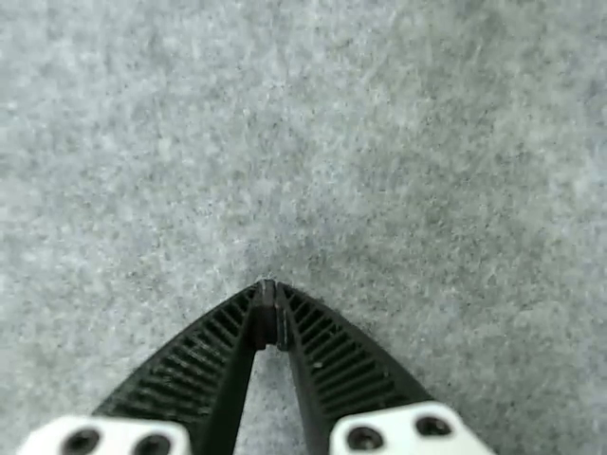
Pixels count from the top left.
<question>Find the real distance, not the image one, between the point at [419, 46] and the point at [31, 236]. I need it in cm. Digits only.</question>
<answer>13.7</answer>
<question>quick q: the point at [502, 368] under 6 cm from the cam?</question>
<answer>No.</answer>
<question>How much distance lies between the point at [483, 194] and the point at [502, 368], point to point in cm? Digits only.</question>
<answer>5.3</answer>
<question>Estimate how far from the lens the point at [31, 236] is. I need it in cm. Digits only.</question>
<answer>13.7</answer>
<question>I'm wondering how far the point at [351, 112] is from the point at [431, 48]. I need it in cm. Digits only.</question>
<answer>3.2</answer>
<question>Report the depth value at the point at [351, 112]. I need it in cm. Digits only.</question>
<answer>13.7</answer>
<question>What is the depth value of the point at [431, 48] in cm? Digits only.</question>
<answer>13.8</answer>
<question>What depth does the camera see the point at [157, 242] at in cm? Digits only.</question>
<answer>13.6</answer>
